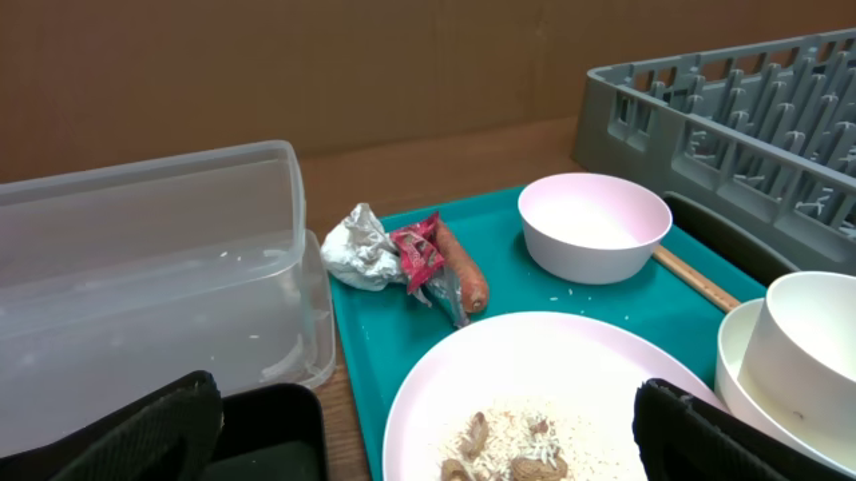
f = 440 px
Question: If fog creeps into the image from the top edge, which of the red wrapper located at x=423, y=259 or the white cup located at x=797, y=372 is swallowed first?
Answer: The red wrapper.

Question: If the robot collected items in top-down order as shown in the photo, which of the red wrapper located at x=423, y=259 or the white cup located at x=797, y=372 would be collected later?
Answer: The white cup.

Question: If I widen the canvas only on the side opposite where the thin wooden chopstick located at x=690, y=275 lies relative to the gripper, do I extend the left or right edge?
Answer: Left.

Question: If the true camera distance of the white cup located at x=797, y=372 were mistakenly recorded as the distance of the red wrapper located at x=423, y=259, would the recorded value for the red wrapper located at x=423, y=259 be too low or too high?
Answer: Too low.

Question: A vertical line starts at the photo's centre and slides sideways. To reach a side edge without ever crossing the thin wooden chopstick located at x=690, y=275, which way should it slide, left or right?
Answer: Left.

